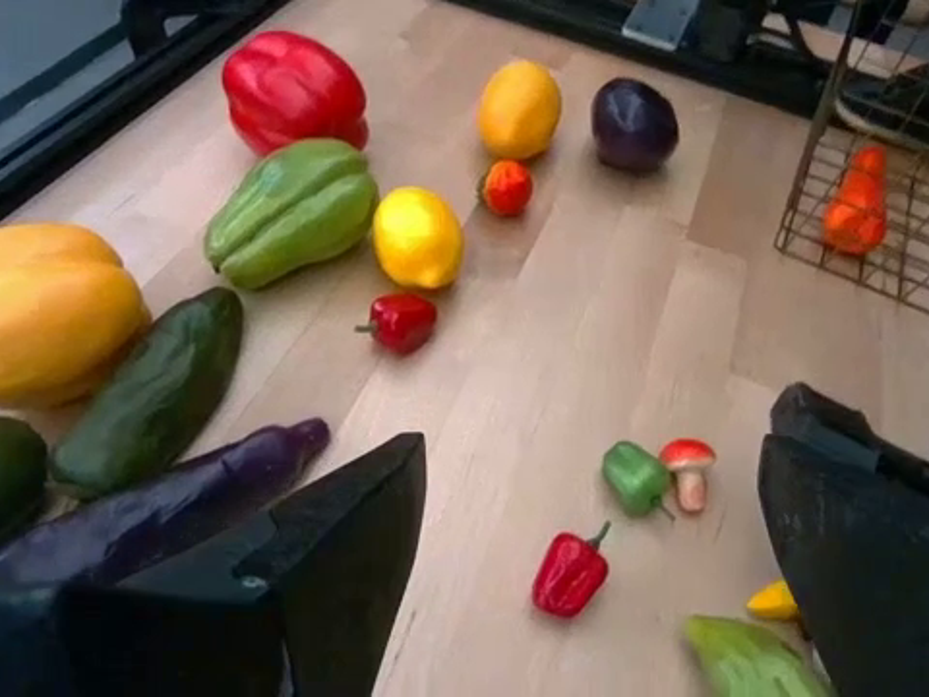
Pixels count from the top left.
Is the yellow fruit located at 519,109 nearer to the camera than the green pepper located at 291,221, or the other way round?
The green pepper
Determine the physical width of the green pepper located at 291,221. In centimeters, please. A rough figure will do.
6 cm
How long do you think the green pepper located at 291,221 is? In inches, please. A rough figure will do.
4 in
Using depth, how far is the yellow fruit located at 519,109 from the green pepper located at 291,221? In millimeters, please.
179 mm
